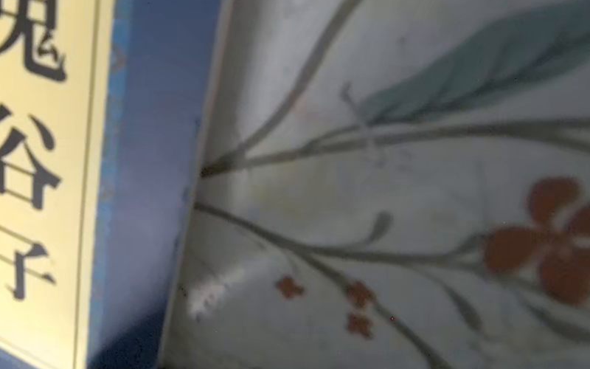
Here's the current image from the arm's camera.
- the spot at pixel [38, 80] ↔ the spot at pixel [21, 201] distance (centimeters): 2.1
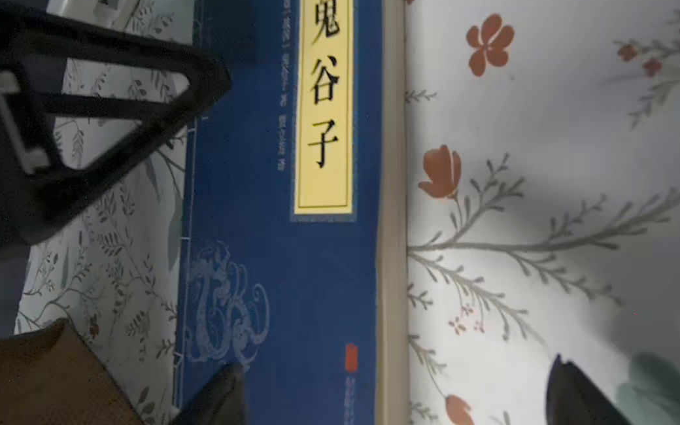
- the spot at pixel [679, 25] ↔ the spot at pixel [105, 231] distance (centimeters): 31.9
